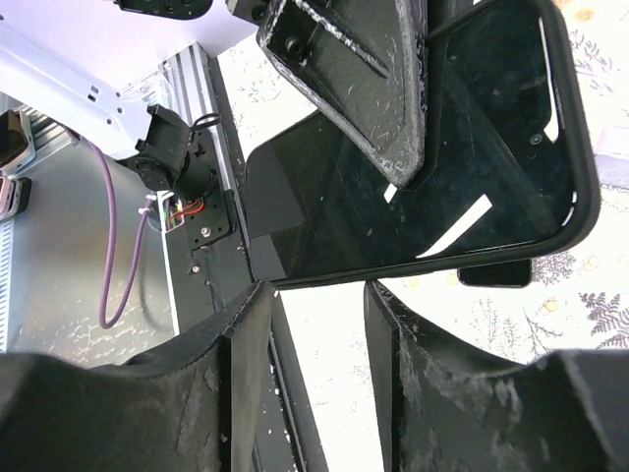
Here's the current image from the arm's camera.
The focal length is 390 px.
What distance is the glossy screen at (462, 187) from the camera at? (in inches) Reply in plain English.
The glossy screen at (462, 187) lies at roughly 4.5 in from the camera.
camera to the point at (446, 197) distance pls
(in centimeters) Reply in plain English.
In this image, the depth of the point at (446, 197) is roughly 11.9 cm.
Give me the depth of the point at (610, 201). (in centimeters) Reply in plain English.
From where the picture was taken, the point at (610, 201) is about 38.3 cm away.
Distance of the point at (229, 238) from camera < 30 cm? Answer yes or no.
No.
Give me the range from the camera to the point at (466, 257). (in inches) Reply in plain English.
The distance between the lens and the point at (466, 257) is 4.6 in.
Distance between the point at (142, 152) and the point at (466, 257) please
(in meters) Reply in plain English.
Taking depth into account, the point at (142, 152) and the point at (466, 257) are 0.419 m apart.
